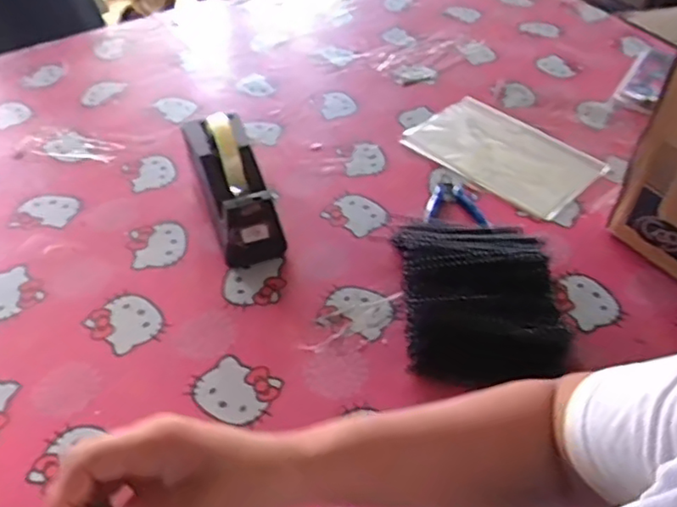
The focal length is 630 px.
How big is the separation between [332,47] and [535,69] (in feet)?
1.207

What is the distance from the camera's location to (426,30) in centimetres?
123.0

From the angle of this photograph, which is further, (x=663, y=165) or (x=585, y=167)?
(x=585, y=167)

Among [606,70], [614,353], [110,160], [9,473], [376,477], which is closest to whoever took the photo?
[376,477]

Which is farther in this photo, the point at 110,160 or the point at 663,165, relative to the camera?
the point at 110,160

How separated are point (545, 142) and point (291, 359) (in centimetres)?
53.5

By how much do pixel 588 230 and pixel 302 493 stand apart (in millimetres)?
612

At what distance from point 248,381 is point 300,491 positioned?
1.088ft

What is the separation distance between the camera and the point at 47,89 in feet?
3.476

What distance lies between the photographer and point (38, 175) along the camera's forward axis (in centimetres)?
87.1

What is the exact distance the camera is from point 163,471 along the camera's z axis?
0.292m

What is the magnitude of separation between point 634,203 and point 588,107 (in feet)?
1.072

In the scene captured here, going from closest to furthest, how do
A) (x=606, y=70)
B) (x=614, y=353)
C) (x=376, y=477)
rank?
(x=376, y=477)
(x=614, y=353)
(x=606, y=70)

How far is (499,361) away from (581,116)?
55.6 centimetres

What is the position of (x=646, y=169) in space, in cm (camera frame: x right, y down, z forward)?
(35.7, -9.8, 72.5)

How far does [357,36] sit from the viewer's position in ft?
3.888

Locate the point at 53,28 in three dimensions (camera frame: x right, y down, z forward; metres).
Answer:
(-0.820, -0.647, 1.797)

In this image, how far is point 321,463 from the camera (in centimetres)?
33.1

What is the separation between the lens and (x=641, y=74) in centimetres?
107.7

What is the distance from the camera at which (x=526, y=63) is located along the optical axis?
1168mm

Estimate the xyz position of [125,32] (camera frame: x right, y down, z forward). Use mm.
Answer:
(-405, -421, 1193)

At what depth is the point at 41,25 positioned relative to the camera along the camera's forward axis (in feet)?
5.799

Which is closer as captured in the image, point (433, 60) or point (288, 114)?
point (288, 114)
